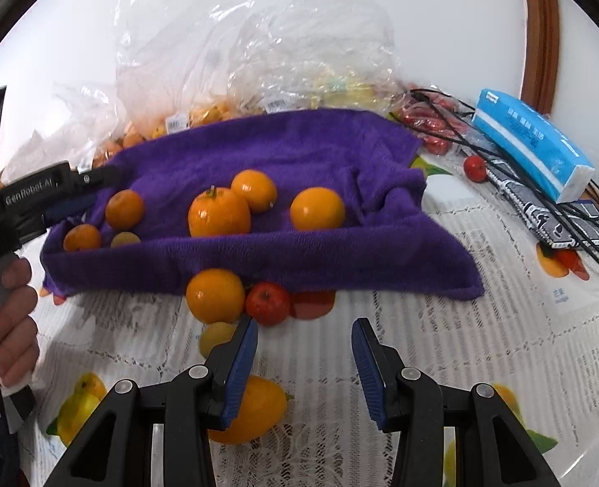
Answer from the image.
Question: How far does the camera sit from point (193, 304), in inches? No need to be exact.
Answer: 5in

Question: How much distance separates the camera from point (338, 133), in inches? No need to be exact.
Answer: 10in

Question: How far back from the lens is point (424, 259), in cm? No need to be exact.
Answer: 13cm

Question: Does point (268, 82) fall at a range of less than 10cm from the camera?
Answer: no

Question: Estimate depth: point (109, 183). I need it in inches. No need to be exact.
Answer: 6in

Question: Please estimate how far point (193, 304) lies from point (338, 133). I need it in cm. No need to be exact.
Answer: 23cm

